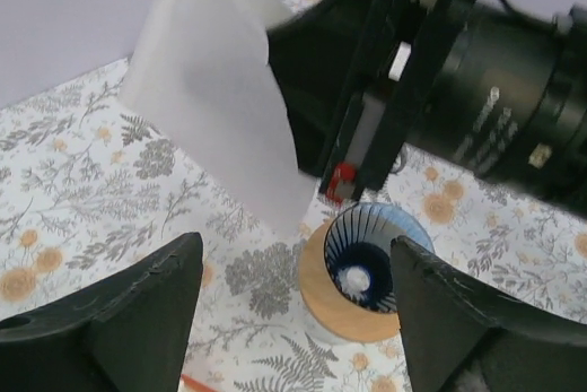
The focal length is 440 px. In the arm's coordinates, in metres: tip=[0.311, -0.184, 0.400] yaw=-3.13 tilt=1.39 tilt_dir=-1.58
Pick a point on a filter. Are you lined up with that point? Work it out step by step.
Filter: pixel (357, 249)
Going straight down, the gripper lands at: (252, 380)
Offset right in the picture ≈ 0.086 m
Offset up in the picture ≈ 0.101 m
Picture right, in the arm's axes = (cos(yaw), sin(yaw)) = (cos(-3.13), sin(-3.13)) = (-1.000, -0.012)
Picture up, in the arm's axes = (-sin(yaw), cos(yaw)) = (0.012, -1.000)
Move = offset right · picture right + offset up · picture up = 0.086 · (-1.000, -0.012) + 0.101 · (0.012, -1.000) = (-0.085, -0.102) m
Goal = tip + move = (0.311, -0.184) + (-0.085, -0.102) = (0.226, -0.286) m
Length of the move = √((-0.085)² + (-0.102)²) = 0.133 m
Lined up (within 0.02 m)? 0.133 ≥ 0.02, so no
